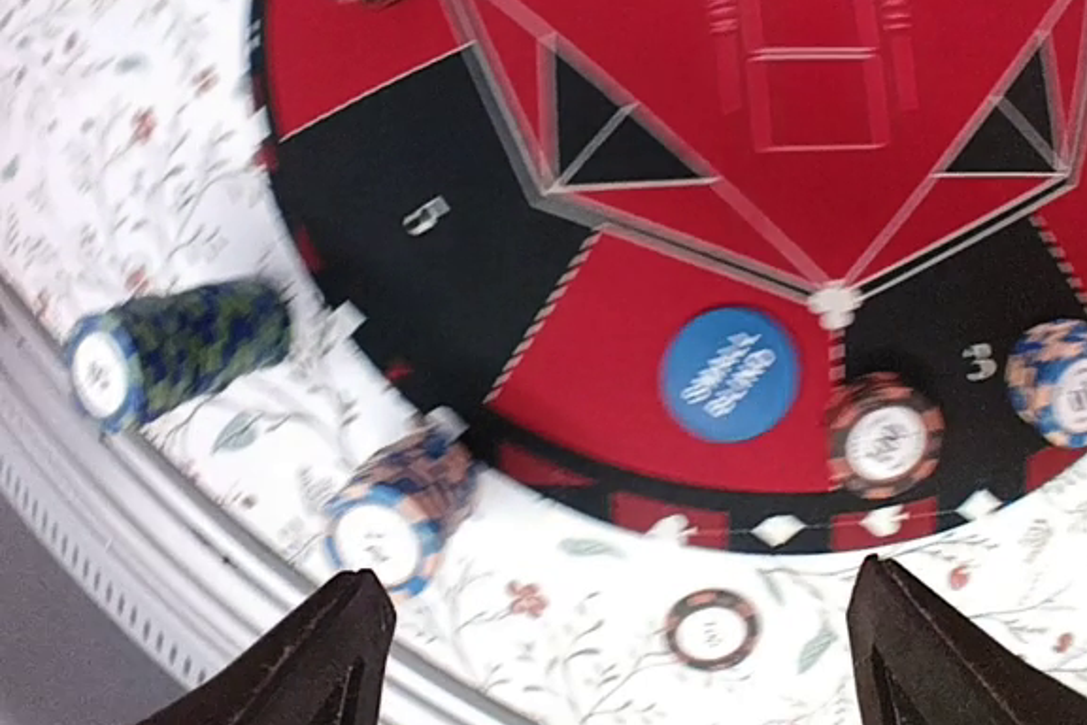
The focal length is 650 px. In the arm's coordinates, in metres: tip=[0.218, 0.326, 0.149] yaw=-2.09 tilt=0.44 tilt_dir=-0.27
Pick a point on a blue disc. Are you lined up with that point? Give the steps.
Blue disc: at (731, 370)
Where the gripper would land: (656, 416)
Error right in the image ≈ 0.026 m
Error up in the image ≈ 0.016 m
Image right, in the arm's axes = (cos(yaw), sin(yaw)) = (cos(-2.09), sin(-2.09)) = (-0.496, -0.868)
Image up, in the arm's axes = (-sin(yaw), cos(yaw)) = (0.868, -0.496)
Move = error right × image right + error up × image up = 0.026 × (-0.496, -0.868) + 0.016 × (0.868, -0.496) = (0.001, -0.031) m
Goal = tip + move = (0.218, 0.326) + (0.001, -0.031) = (0.219, 0.295) m
Length of the move = √(0.001² + (-0.031)²) = 0.031 m
Lined up (within 0.02 m)? 0.031 ≥ 0.02, so no
